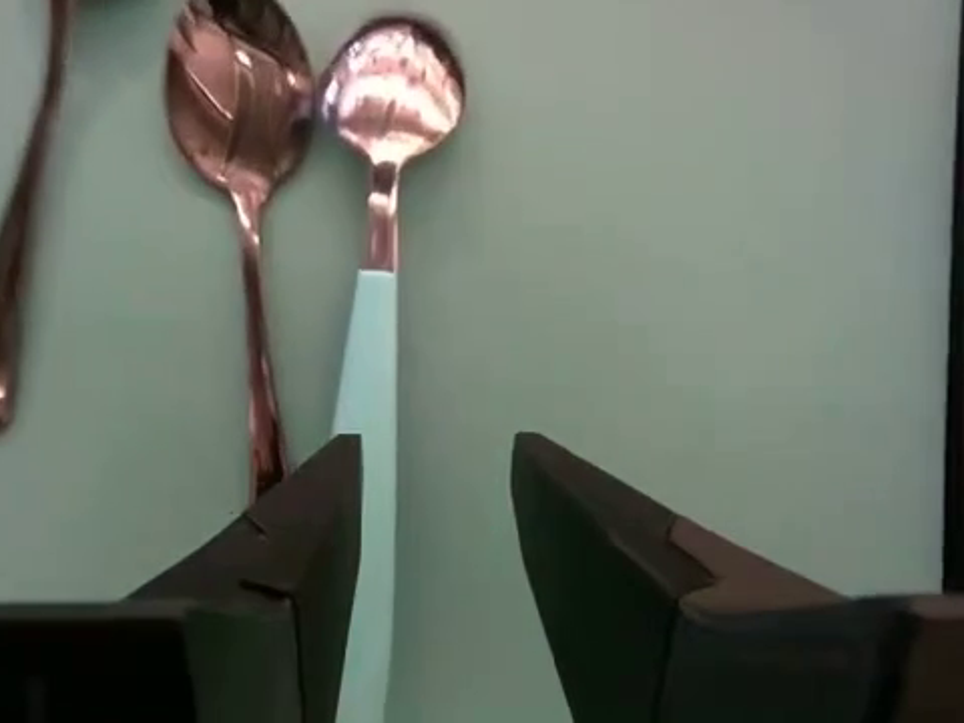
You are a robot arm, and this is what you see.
the mint-handled spoon at pixel (x=376, y=302) z-depth: 0.162 metres
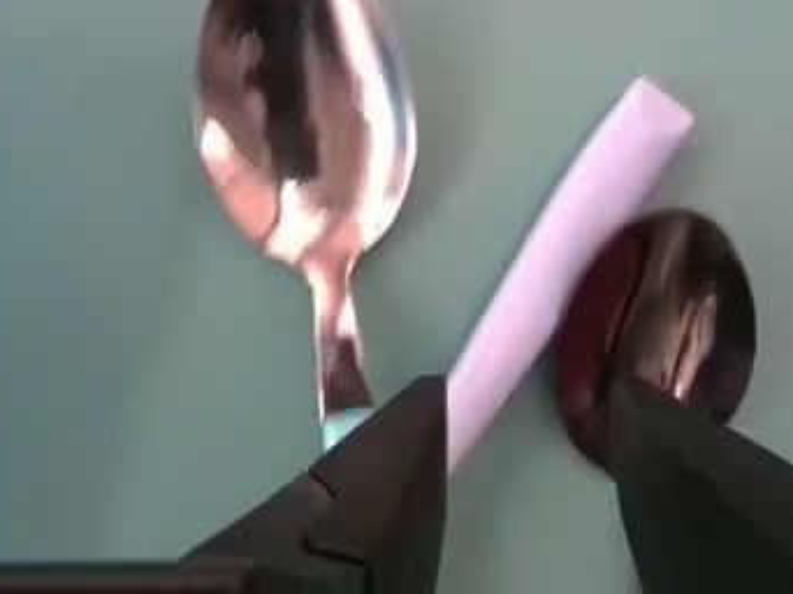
the silver bowl at pixel (x=307, y=84) z-depth: 0.134 metres
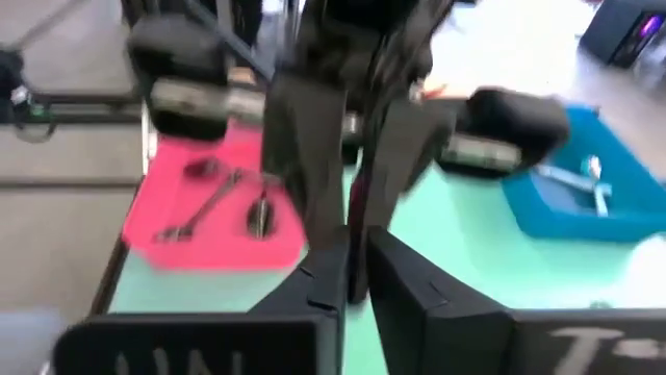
the black-handled spoon at pixel (x=358, y=203) z-depth: 0.123 metres
